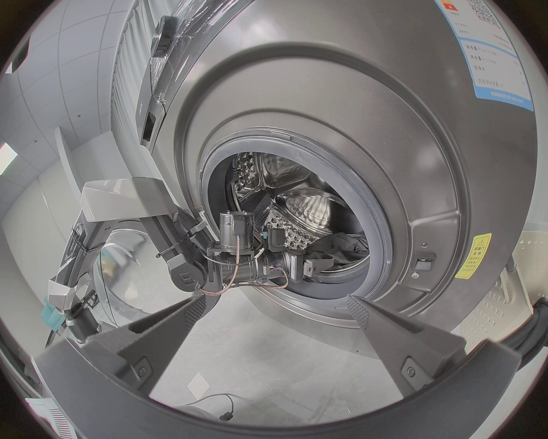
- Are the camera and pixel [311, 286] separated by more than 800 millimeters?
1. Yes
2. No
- 2.
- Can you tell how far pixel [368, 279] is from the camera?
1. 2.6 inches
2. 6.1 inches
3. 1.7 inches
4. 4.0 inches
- 2.
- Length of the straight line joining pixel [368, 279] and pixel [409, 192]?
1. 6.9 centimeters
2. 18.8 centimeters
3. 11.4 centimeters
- 3.
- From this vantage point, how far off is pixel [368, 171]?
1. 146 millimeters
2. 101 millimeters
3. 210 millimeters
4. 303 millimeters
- 2.
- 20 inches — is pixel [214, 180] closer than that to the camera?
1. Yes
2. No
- 1.
